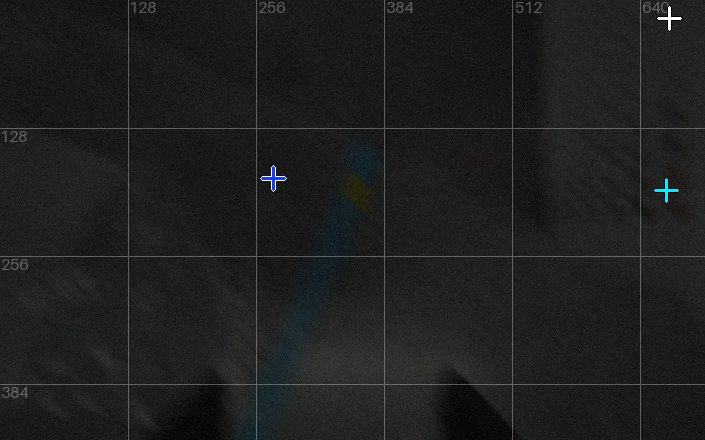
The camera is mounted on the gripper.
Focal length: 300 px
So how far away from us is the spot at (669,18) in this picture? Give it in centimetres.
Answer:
About 12.6 cm
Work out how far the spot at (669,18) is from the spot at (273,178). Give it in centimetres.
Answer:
About 18.2 cm
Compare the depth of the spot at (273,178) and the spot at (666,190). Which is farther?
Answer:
The spot at (273,178)
